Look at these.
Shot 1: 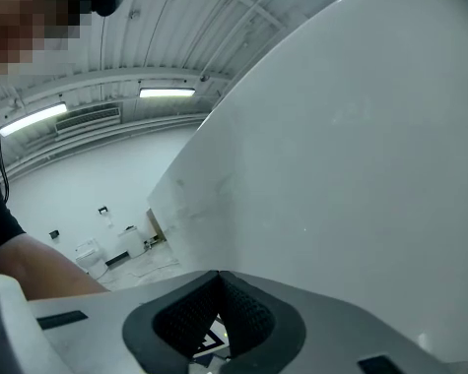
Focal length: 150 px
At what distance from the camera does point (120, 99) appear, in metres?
Roughly 2.08 m.
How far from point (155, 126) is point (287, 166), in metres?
Roughly 4.16 m.
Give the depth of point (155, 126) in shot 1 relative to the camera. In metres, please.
Roughly 3.41 m.
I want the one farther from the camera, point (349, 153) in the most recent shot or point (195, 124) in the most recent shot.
Point (195, 124) in the most recent shot.
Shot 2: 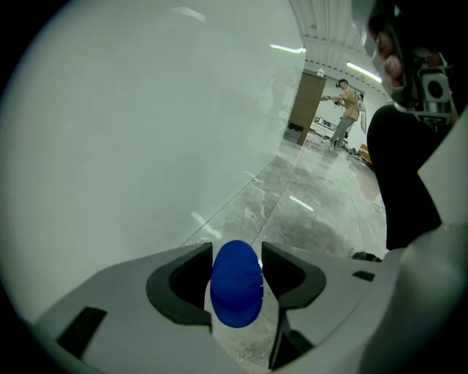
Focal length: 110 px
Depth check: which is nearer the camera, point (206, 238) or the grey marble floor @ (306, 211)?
Point (206, 238).
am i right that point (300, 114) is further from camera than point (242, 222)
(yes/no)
Yes.
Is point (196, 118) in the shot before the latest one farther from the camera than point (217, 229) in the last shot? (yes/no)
Yes.
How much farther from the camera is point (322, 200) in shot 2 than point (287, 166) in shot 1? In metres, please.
0.25 m.
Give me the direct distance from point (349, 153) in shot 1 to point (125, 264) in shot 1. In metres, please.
Roughly 3.06 m.
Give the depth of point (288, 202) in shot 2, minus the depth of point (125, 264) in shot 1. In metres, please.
-1.61 m.
